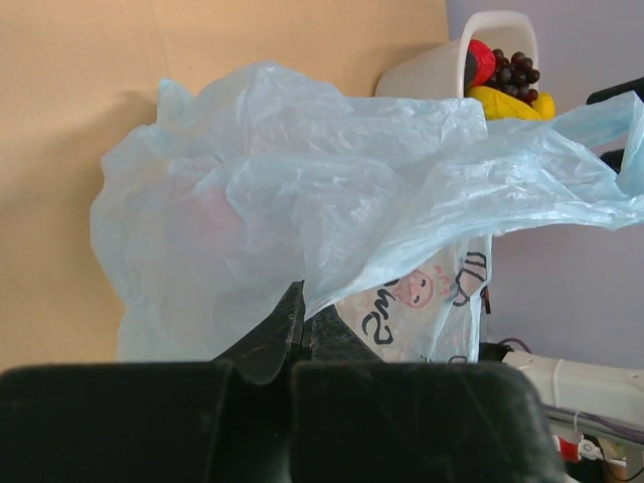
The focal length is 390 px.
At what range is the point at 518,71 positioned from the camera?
0.590 m

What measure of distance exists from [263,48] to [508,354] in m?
0.533

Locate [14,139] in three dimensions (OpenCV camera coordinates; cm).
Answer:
(-21.1, -7.3, 26.4)

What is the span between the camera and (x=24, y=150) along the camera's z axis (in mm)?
268

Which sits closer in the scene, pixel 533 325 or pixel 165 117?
pixel 165 117

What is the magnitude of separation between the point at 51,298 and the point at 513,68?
2.128 ft

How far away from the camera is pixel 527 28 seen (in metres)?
0.624

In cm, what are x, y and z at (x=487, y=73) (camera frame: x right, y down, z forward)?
(23.1, -24.6, 55.4)

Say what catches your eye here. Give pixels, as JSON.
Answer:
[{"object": "plastic bag", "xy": [301, 201]}]

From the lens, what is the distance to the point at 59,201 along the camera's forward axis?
0.934 ft

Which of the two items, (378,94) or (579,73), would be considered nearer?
(378,94)

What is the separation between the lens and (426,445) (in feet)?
0.099

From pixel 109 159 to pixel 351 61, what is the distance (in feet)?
1.176

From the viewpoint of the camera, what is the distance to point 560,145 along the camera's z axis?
19.7cm

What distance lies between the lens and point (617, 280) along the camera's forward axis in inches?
28.05

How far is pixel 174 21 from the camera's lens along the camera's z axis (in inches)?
13.56

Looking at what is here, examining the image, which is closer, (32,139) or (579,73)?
(32,139)

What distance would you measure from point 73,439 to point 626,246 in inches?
33.71
